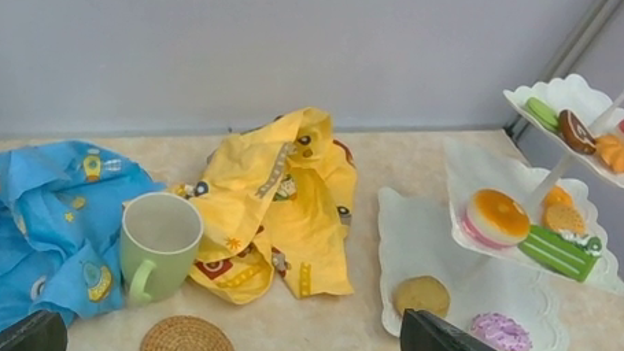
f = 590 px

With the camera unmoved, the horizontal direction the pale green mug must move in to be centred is right.
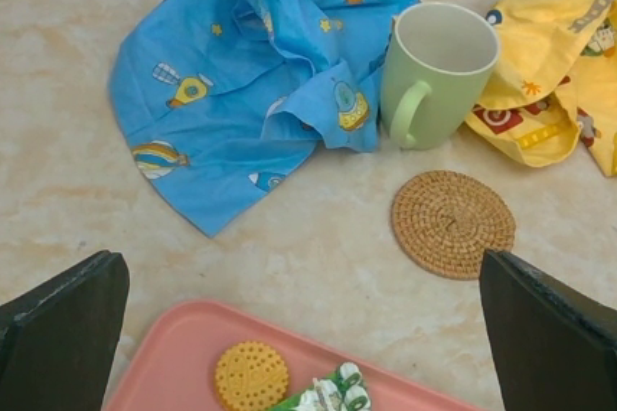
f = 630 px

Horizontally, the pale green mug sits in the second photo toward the right.
